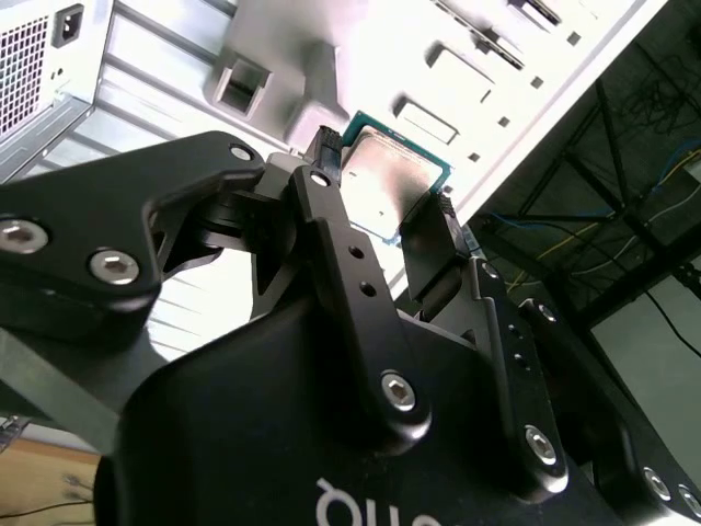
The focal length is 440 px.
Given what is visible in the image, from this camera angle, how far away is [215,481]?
0.169 ft

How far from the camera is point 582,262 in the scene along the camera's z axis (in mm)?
1587

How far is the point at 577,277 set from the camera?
1.63 m

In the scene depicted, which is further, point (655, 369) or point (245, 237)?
point (655, 369)

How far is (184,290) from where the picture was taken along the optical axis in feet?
1.61

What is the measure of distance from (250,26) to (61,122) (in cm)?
15.4

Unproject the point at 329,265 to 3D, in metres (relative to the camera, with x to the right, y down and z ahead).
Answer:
(-0.004, 0.001, 0.086)

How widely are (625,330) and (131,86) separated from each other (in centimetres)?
139.9

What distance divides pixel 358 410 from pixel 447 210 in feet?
0.33

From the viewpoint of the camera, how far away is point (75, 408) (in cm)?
6.1

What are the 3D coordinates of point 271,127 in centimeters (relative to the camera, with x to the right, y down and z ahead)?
(-6.6, -11.4, 37.1)

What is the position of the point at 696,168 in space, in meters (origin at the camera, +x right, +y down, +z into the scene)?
(1.084, -0.291, 1.336)

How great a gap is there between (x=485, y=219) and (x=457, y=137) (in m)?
1.10

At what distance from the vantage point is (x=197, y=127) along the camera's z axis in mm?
373

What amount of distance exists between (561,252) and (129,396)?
66.33 inches

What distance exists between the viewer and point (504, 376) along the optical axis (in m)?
0.09

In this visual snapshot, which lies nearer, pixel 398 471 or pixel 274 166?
pixel 398 471

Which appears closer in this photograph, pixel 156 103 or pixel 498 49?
pixel 498 49

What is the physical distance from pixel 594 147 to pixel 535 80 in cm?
109.7

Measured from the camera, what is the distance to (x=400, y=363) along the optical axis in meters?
0.07

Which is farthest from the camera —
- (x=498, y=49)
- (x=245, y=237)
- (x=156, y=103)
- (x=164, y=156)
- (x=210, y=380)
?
(x=156, y=103)

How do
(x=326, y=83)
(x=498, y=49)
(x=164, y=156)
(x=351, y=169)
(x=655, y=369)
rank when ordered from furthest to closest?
(x=655, y=369) > (x=498, y=49) > (x=326, y=83) > (x=351, y=169) > (x=164, y=156)

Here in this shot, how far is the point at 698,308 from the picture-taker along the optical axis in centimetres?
110.1
